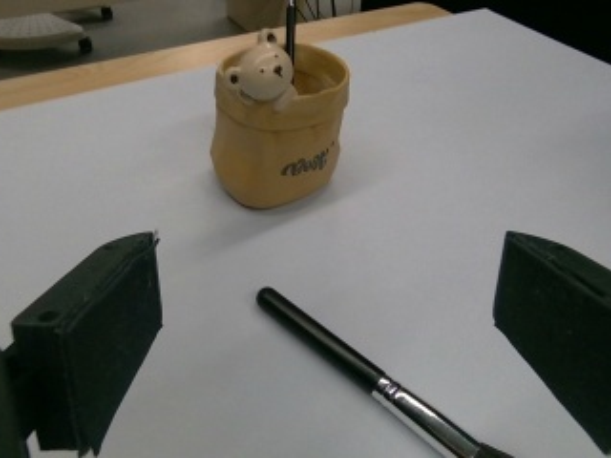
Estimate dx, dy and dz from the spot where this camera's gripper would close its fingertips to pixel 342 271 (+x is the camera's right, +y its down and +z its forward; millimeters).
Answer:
(17, 17, 125)

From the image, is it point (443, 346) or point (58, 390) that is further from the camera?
point (443, 346)

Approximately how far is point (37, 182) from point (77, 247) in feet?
0.23

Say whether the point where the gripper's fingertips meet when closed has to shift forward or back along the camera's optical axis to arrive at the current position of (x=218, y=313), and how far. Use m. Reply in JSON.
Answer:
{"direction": "forward", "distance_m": 0.098}

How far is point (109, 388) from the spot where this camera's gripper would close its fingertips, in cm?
6.1

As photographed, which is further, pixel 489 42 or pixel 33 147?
pixel 489 42

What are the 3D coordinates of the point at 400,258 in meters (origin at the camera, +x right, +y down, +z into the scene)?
(0.056, 0.018, 0.250)

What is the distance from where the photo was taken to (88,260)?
0.08 m

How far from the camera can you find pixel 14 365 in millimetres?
60

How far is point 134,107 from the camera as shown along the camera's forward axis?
336mm

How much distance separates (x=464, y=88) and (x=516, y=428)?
31.9 centimetres

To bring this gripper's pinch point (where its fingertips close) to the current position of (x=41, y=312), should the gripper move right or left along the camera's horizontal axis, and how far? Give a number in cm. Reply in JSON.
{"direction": "left", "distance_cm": 4.4}

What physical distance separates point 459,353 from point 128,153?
251 mm

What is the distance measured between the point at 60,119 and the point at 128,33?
1.80 metres

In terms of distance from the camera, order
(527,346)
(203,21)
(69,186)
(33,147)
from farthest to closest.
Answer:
(203,21) > (33,147) > (69,186) > (527,346)

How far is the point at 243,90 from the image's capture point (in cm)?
20.3

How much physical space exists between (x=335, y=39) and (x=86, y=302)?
0.46 meters

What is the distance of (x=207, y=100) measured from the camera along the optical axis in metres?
0.35

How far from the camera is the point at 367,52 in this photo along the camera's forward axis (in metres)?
0.45

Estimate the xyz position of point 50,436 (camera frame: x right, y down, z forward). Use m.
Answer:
(-0.040, 0.033, 0.063)

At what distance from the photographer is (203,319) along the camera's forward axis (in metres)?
0.21

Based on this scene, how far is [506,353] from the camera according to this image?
0.21 metres

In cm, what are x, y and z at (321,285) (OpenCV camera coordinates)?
(0.9, 3.1, 23.1)

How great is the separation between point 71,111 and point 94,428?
1.069 ft

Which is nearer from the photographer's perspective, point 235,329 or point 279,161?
point 235,329

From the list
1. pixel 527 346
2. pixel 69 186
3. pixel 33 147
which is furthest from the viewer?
pixel 33 147

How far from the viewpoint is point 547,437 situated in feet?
0.61
